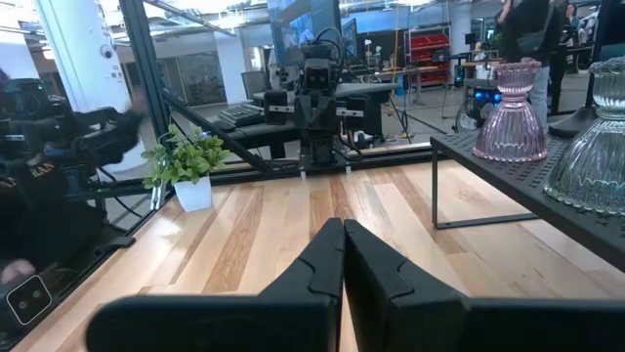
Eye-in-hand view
How far off is the surface at (125, 269) from whoever took this picture in millimetres? Leave out the unit. 460
How far off is the surface at (592, 178) from whoever took this picture in millimetres? Leave out the unit. 210
How far off is the surface at (440, 108) from whoever took this picture in millimetres? Leave out the unit. 4442
How far off is the surface at (251, 290) from whoever took this picture in millimetres? Leave out the unit. 383
How far off is the surface at (477, 204) from whoever took this picture in millimetres? Leave out the unit. 520
How far off is the surface at (190, 87) from whoever took this picture in millimetres? Leave out the unit. 3974
does the surface at (24, 324) exceed 100 mm in distance from the camera
Write 1 for yes and 0 for no. 1
Tell me how far it is between the surface at (592, 178) and the surface at (251, 290). Answer in millimetres. Leave out the unit. 340
